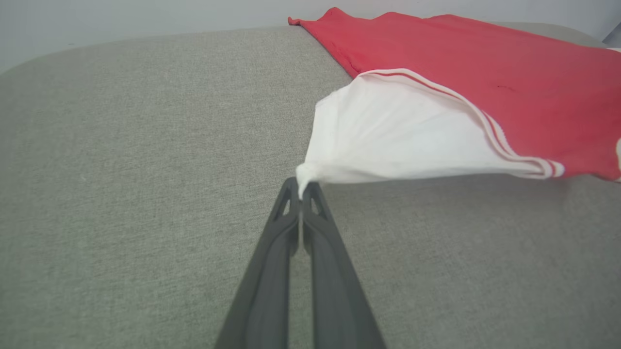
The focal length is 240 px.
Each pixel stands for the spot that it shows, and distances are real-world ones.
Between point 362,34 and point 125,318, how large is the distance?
15.37 inches

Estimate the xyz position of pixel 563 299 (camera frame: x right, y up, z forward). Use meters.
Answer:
(0.174, -0.092, 0.150)

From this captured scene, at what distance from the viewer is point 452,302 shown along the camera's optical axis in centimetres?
14.4

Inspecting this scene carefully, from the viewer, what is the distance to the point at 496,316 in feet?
0.47

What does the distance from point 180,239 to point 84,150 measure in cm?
12.6

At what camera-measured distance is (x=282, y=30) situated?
33.2cm

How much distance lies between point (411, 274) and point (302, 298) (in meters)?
0.07

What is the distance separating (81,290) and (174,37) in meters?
0.32

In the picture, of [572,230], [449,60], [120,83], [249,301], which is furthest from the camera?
[449,60]

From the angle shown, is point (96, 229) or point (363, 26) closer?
point (96, 229)

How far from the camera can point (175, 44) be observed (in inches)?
11.99

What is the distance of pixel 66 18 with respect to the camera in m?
0.40

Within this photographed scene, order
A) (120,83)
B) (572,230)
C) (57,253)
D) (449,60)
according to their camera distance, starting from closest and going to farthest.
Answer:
(57,253) → (572,230) → (120,83) → (449,60)

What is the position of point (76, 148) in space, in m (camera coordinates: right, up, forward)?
(-0.196, 0.015, 0.190)

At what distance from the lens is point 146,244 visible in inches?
5.84

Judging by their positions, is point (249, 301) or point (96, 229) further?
point (96, 229)

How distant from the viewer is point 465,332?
0.14m

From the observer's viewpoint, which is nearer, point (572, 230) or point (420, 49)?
point (572, 230)

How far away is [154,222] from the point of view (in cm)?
15.6

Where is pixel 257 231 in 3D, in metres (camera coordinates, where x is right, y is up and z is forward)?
(-0.035, -0.043, 0.156)

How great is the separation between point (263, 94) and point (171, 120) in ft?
0.29

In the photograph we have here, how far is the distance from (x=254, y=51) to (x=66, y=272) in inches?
10.77

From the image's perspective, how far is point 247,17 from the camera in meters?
0.48
